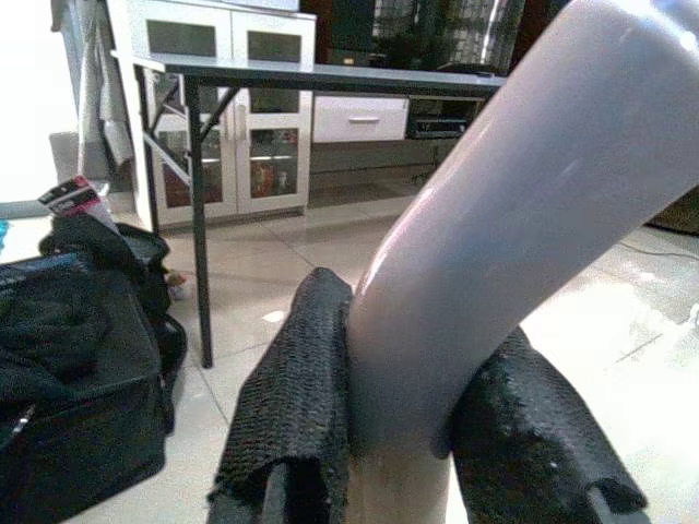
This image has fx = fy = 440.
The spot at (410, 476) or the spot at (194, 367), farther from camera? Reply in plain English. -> It would be the spot at (194, 367).
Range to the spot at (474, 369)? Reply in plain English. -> About 65 millimeters.
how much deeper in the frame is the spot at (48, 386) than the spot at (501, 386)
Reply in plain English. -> About 583 millimeters.
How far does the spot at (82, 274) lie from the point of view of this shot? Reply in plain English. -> Looks like 981 millimeters.
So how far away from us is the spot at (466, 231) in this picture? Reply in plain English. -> It's 58 millimeters away.
